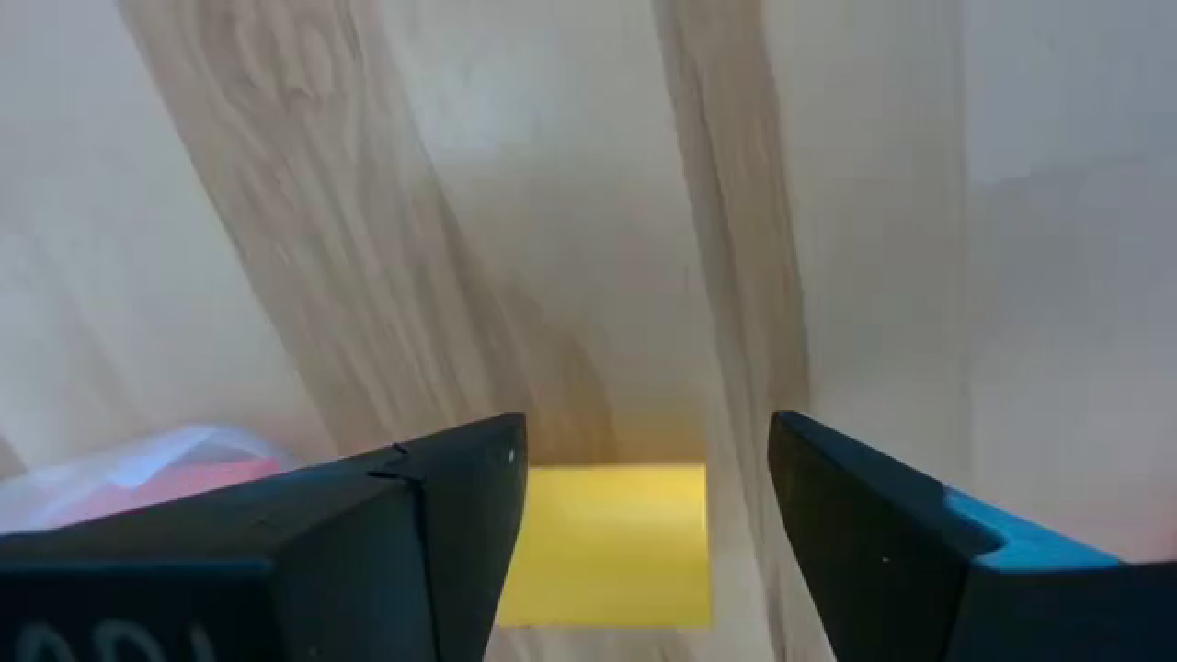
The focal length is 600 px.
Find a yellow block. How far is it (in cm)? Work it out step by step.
Location: (611, 570)
Edges: (603, 467), (603, 626)
Size in the image = 626 − 467 = 159 px
True size ≈ 2.8 cm
Depth = focal length × true size / size in the image = 600 × 2.8 / 159 = 10.6 cm
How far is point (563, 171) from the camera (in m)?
0.101
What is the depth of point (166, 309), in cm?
12.3
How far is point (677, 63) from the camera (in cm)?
9.2
